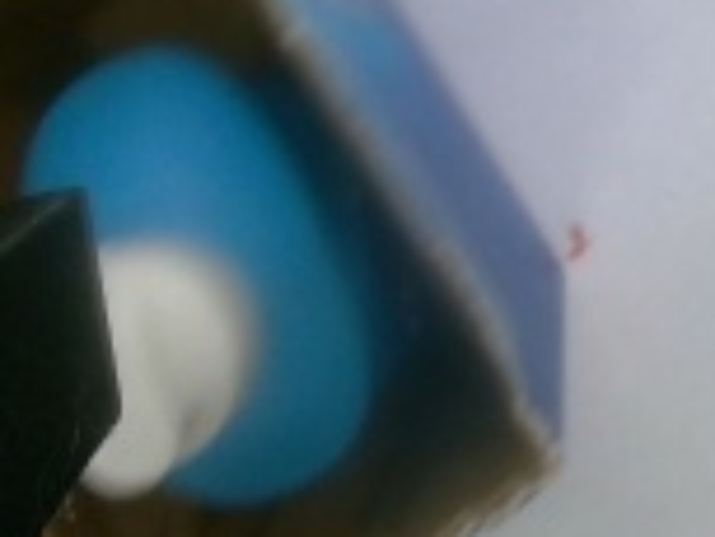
- camera to point (198, 91) longer than camera to point (301, 534)? Return a boolean.
- False
- Could you estimate how far point (128, 534) is from the camera? Tell me briefly.
- The distance from the camera to point (128, 534) is 0.222 m.
- Relative to the camera, is point (264, 417) nearer than point (179, 25)? Return a boolean.
- True
- Estimate the camera's range to point (535, 142). Tell me briefly.
- The camera depth at point (535, 142) is 0.324 m.
- Report the depth value at point (39, 95). Tell me briefly.
- The depth of point (39, 95) is 0.293 m.
- How distant is point (179, 25) from point (301, 534)? Tell me briefly.
- Between point (301, 534) and point (179, 25), the distance is 0.188 m.
- Not the pixel distance, the real one: how far is point (128, 534) from point (264, 417)? Tell me briefly.
- distance from point (128, 534) to point (264, 417) is roughly 0.068 m
